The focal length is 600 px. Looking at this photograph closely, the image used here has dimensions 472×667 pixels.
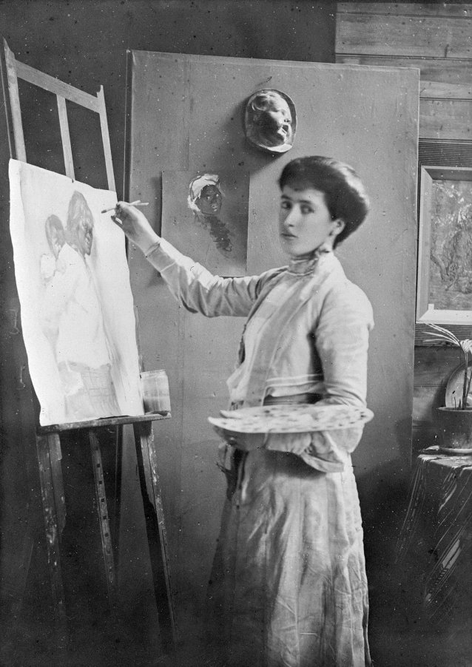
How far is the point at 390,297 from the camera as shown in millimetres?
1790

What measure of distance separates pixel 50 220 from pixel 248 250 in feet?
1.82

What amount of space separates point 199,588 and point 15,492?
1.99 ft

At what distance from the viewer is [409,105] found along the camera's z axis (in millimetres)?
1787

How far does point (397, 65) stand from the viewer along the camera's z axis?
1788mm

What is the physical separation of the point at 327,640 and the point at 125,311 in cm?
106

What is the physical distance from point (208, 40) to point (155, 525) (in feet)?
4.59

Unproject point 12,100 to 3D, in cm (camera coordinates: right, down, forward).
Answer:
(-54, -56, 145)

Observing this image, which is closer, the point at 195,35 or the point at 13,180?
the point at 13,180

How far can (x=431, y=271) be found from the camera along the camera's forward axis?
1827 millimetres

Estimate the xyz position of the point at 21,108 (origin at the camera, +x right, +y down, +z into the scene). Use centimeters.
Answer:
(-60, -63, 168)

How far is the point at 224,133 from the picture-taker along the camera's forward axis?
174 centimetres

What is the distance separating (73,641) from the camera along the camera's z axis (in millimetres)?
1710

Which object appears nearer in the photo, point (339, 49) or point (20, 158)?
point (20, 158)

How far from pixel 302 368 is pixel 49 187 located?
80 centimetres

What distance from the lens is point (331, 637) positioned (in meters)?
1.64

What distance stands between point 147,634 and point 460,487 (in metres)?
1.01

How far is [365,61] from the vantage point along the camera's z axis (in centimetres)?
178

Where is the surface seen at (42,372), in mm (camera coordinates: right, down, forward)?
(-462, 93, 1432)

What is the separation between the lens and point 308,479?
163 cm
